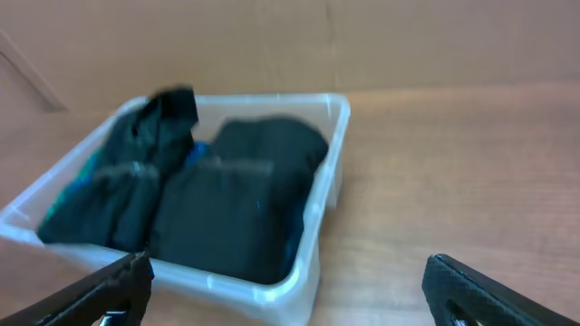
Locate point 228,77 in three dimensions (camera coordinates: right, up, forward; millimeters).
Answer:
(-140, 202, 703)

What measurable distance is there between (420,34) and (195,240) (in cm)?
53.7

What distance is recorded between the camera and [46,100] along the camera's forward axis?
907 millimetres

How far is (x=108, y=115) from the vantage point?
81.5 cm

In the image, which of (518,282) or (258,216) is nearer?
(258,216)

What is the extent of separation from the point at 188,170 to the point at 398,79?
0.481 metres

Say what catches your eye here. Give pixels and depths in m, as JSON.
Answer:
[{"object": "cardboard-coloured wall", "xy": [409, 45], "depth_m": 0.567}]

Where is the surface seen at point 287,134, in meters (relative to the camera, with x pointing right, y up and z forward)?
(0.000, 0.031, 0.335)

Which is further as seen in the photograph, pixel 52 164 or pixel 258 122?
pixel 52 164

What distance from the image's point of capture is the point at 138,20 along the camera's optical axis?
654 millimetres

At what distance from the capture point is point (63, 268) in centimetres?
45.0

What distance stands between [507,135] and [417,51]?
22.6 centimetres

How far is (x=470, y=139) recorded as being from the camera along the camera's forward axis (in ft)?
1.564

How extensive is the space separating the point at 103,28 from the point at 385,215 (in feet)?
2.433

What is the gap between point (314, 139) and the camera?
1.125 ft

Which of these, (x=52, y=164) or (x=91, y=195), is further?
(x=52, y=164)

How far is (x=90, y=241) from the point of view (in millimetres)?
290

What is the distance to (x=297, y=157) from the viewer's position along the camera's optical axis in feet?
1.022
